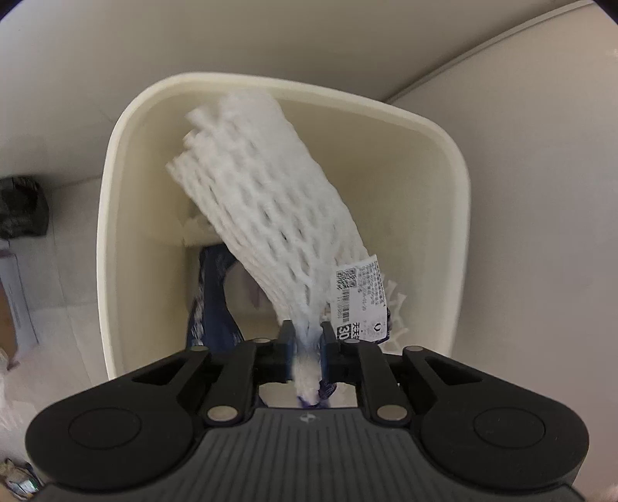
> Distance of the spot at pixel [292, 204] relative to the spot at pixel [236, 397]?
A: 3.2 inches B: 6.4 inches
A
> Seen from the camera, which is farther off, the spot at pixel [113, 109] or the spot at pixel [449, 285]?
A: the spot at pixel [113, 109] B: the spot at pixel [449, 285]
A
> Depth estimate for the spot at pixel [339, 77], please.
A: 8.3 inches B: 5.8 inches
A
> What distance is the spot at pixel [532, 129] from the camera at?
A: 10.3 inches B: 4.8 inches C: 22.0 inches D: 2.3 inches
B
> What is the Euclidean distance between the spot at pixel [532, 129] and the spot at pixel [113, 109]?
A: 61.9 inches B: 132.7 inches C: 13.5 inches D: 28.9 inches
C
